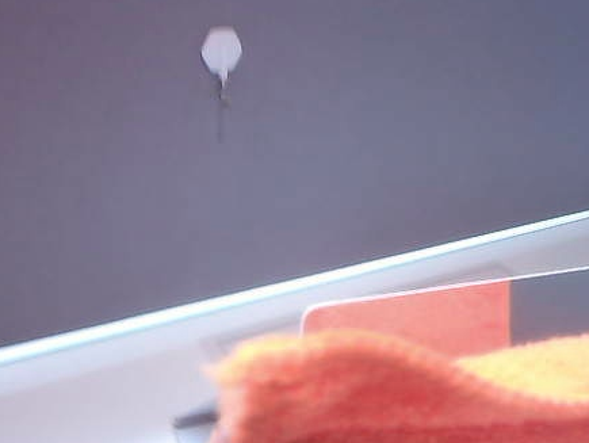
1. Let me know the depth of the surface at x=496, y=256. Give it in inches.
Approx. 30.0 inches.
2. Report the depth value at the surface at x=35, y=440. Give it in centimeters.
Approx. 42.9 centimeters.
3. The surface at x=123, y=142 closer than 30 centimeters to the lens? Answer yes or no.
No.
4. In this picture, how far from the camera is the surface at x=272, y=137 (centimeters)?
Approx. 50.7 centimeters.
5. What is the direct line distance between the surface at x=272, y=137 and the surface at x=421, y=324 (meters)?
Approx. 0.290 meters.
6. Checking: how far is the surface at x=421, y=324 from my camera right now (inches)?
Approx. 9.8 inches.
